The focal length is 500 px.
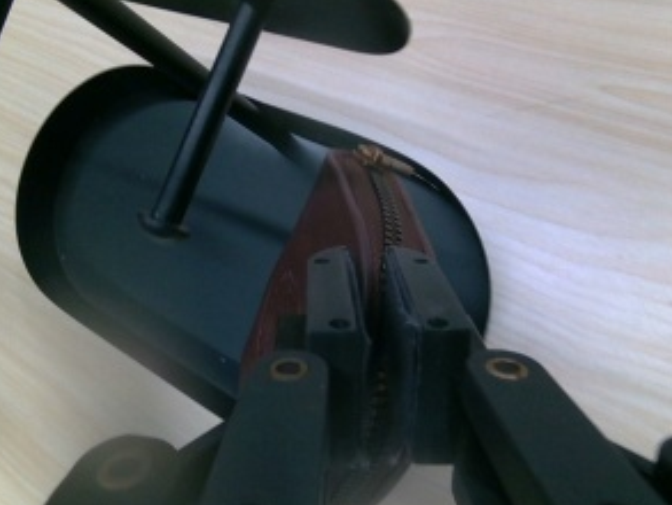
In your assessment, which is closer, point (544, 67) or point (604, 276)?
point (604, 276)

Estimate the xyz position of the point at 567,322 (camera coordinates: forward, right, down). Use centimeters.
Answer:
(22.5, 10.4, 3.1)

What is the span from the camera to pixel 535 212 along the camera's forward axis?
0.237 meters

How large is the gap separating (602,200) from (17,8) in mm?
438

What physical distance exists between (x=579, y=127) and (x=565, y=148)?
0.011 meters

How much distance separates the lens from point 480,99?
254 mm

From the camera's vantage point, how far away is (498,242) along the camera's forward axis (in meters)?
0.240

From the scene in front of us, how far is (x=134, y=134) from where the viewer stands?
322 mm

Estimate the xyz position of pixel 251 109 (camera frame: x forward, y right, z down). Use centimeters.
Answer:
(25.0, -4.3, -7.2)

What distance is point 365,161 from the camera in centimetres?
17.3

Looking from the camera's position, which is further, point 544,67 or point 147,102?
point 147,102

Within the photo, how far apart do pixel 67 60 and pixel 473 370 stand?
390 millimetres

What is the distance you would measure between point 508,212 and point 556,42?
0.087 m

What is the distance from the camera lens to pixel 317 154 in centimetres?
27.4

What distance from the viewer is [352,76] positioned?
0.279 metres

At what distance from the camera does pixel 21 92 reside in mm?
368

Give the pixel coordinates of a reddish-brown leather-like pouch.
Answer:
(319,230)

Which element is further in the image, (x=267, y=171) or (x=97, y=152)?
(x=97, y=152)

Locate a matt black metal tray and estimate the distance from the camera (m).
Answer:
(102, 214), 0.321 m
